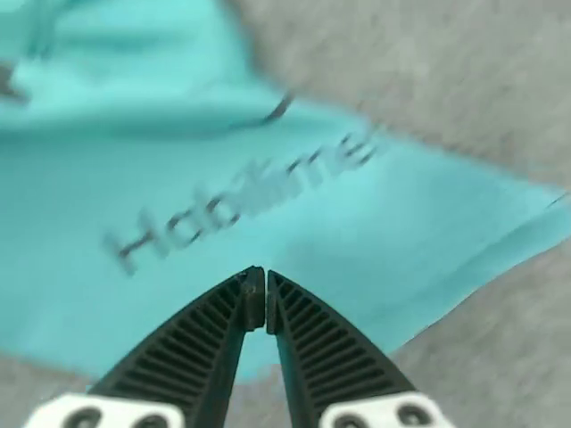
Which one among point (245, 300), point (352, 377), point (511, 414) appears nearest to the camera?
point (352, 377)

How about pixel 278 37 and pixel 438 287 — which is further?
pixel 438 287

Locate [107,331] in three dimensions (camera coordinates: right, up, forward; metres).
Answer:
(-0.078, -0.049, 0.170)

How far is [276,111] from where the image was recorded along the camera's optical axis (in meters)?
0.164

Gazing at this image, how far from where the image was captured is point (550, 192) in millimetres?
198

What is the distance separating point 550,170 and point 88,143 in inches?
8.10

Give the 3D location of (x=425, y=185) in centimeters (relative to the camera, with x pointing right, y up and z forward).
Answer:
(6.0, 1.3, 18.5)

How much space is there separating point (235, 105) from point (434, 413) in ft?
0.418

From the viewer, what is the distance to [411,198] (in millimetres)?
185

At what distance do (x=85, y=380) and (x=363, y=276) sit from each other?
0.130m

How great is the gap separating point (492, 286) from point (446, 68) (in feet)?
0.355

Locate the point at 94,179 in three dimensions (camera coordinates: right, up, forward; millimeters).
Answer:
(-77, 13, 156)

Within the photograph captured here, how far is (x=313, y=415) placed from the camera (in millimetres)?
77

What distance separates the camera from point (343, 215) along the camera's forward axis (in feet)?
0.590

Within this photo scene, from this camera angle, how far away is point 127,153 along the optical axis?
0.157 m

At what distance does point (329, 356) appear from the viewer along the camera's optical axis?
0.094 meters

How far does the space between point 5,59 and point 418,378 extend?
225 mm

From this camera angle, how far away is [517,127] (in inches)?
7.34

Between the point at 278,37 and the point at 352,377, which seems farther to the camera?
the point at 278,37

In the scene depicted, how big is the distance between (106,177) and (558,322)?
0.232 meters

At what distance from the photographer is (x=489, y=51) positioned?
17.6 centimetres

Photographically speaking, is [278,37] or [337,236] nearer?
[278,37]

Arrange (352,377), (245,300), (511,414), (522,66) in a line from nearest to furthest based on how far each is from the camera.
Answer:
(352,377) < (245,300) < (522,66) < (511,414)
